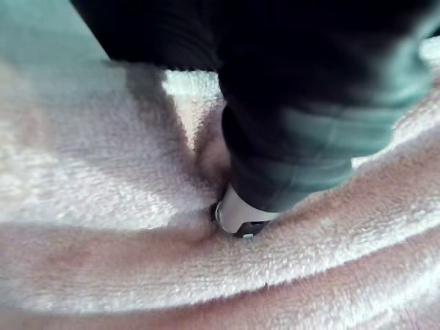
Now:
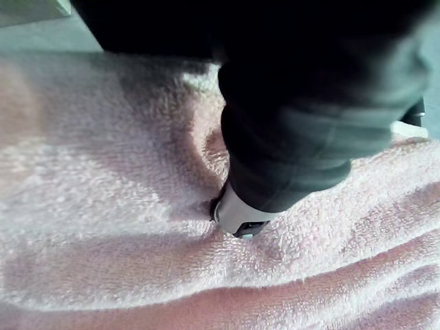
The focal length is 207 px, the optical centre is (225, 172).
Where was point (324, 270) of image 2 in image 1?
[388, 244]
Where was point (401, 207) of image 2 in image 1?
out of view
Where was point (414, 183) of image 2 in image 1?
out of view
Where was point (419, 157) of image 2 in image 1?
out of view
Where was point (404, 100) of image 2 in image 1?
on the gripper
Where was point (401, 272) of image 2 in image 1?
out of view
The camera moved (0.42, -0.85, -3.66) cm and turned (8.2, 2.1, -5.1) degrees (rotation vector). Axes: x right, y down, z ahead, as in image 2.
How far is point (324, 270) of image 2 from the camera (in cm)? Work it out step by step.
Same point in image 1: (388, 244)
Lens distortion: small
With the camera's turn undone = (388, 244) rotated by (-8.2, -2.1, 5.1) degrees = (378, 291)
Shift in x = 378 - 324 = 54 px
Pixels from centre = 378 - 225 = 153 px
Depth = (focal length * move right - pixels from centre * move ahead) / shift = (207 * 0.42 - 153 * (-3.66)) / 54 = (86.94 - (-559.98)) / 54 = 646.92 / 54 = 12.0 cm
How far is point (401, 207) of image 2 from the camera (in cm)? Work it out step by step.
Same point in image 1: out of view, so can't triangulate
Depth by eye ~ 12.4 cm
